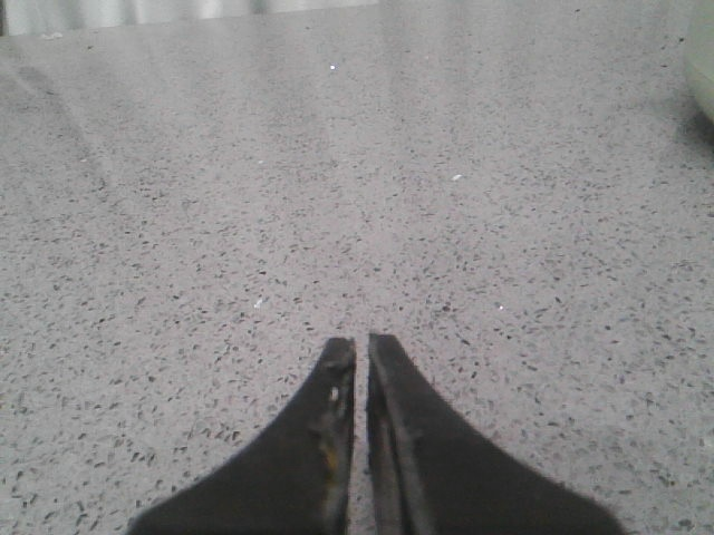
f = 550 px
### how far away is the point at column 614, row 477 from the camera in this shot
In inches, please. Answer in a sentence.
It's 5.6 inches away.

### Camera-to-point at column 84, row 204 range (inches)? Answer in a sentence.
The depth is 11.5 inches.

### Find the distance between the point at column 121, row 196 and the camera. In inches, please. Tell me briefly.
Somewhere near 11.6 inches.

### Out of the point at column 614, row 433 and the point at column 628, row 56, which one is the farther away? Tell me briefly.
Looks like the point at column 628, row 56.

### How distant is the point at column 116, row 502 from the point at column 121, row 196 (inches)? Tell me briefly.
Roughly 7.2 inches.

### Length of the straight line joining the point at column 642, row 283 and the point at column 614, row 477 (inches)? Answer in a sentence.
My estimate is 3.2 inches.

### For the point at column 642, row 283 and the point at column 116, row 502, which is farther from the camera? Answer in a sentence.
The point at column 642, row 283 is further.

